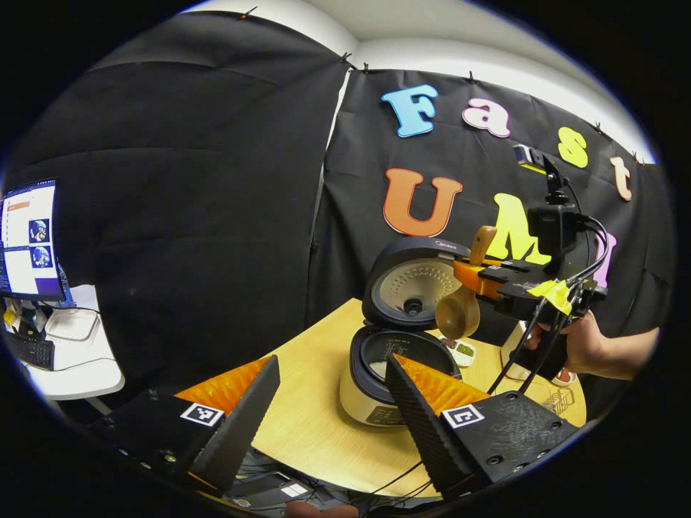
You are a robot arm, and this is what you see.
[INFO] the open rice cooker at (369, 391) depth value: 12 inches.
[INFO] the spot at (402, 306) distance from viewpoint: 18 inches.
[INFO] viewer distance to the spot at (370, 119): 34 inches.
